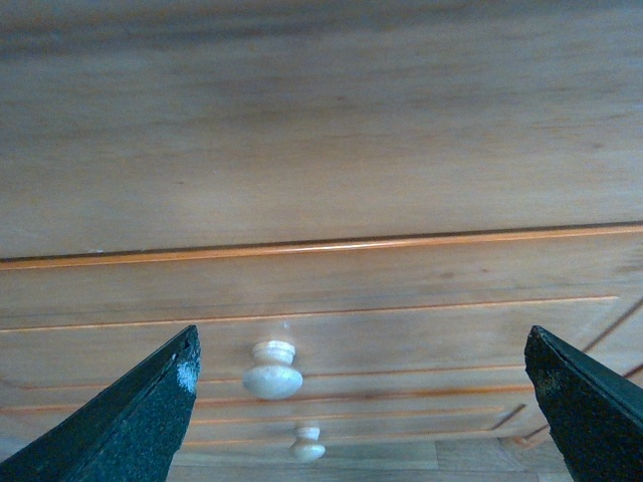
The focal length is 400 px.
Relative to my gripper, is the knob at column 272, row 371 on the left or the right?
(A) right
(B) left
(B)
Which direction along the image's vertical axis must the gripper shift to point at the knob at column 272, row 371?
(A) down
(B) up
(A)
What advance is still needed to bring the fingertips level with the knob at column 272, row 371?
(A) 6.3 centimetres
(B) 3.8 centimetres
(B)
